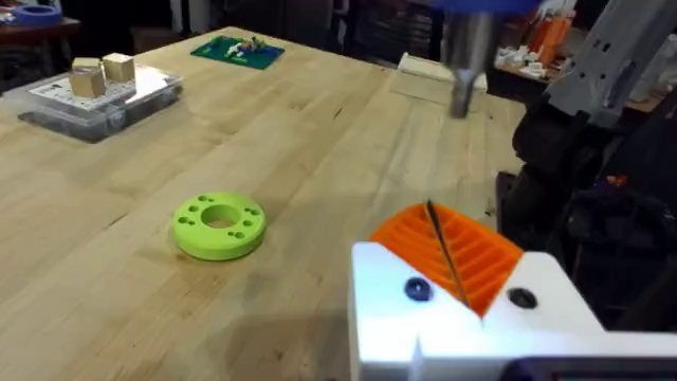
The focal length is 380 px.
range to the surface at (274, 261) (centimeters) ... 38.0
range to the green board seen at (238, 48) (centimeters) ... 86.7
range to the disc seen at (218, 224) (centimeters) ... 40.6
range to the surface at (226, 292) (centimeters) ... 34.2
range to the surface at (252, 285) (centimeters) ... 35.3
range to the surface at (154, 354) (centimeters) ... 28.7
